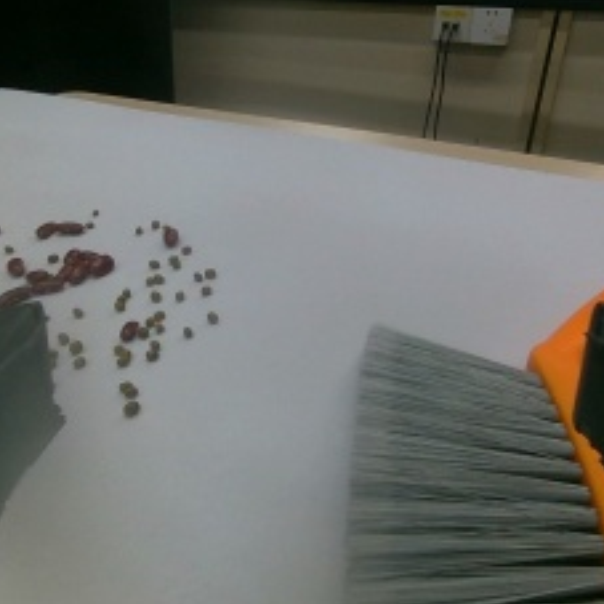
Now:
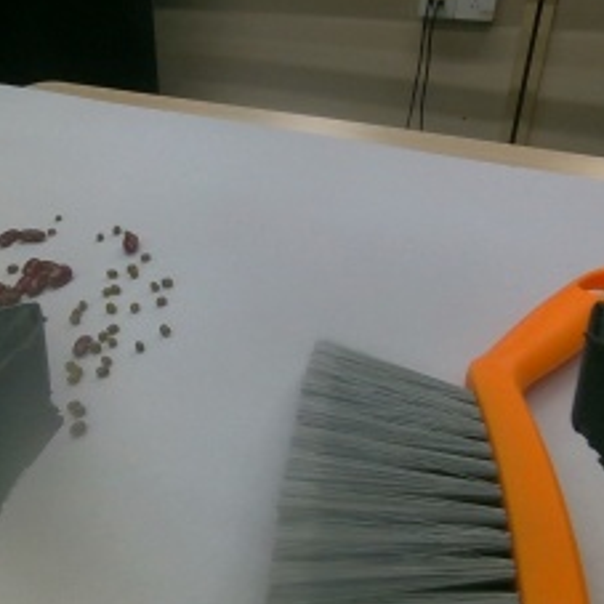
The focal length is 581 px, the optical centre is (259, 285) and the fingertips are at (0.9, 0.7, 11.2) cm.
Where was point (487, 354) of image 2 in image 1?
[548, 341]
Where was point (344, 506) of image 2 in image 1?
[419, 481]
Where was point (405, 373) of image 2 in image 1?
[466, 357]
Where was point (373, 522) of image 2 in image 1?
[451, 497]
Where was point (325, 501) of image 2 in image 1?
[399, 476]
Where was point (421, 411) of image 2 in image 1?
[487, 392]
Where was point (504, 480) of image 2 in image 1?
[582, 459]
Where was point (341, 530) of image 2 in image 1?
[419, 504]
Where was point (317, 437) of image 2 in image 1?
[384, 416]
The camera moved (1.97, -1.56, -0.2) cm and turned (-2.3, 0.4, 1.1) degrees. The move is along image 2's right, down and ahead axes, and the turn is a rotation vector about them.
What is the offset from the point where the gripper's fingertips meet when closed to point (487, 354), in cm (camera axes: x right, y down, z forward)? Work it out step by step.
In image 1: (548, 341)
Lens distortion: small
With the camera's turn undone = (548, 341) rotated by (2.3, -0.4, -1.1) degrees = (543, 312)
Shift in x = 543 - 487 = 56 px
Pixels from centre = 543 - 259 = 284 px
Depth = (focal length * move right - pixels from centre * move ahead) / shift = (581 * 1.97 - 284 * (-0.2)) / 56 = (1144.57 - (-56.8)) / 56 = 1201.37 / 56 = 21.5 cm
Right of the camera = (x - centre x) * depth / focal length = (487 - 259) * 21.5 / 581 = 8.4 cm
Down from the camera = (y - centre y) * depth / focal length = (354 - 285) * 21.5 / 581 = 2.6 cm
From the fingertips = (right, down, depth) - fingertips = (8.4, 2.6, 21.5) - (0.9, 0.7, 11.2) = (7.5, 1.9, 10.3) cm
Would the fingertips close on that exact spot? no
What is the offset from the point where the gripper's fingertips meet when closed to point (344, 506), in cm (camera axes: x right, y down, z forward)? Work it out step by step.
In image 1: (419, 481)
Lens distortion: small
With the camera's turn undone = (419, 481) rotated by (2.3, -0.4, -1.1) degrees = (416, 452)
Shift in x = 416 - 344 = 72 px
Pixels from centre = 416 - 259 = 157 px
Depth = (focal length * move right - pixels from centre * move ahead) / shift = (581 * 1.97 - 157 * (-0.2)) / 72 = (1144.57 - (-31.4)) / 72 = 1175.97 / 72 = 16.3 cm
Right of the camera = (x - centre x) * depth / focal length = (344 - 259) * 16.3 / 581 = 2.4 cm
Down from the camera = (y - centre y) * depth / focal length = (506 - 285) * 16.3 / 581 = 6.2 cm
From the fingertips = (right, down, depth) - fingertips = (2.4, 6.2, 16.3) - (0.9, 0.7, 11.2) = (1.5, 5.5, 5.1) cm
Would the fingertips close on that exact spot? no
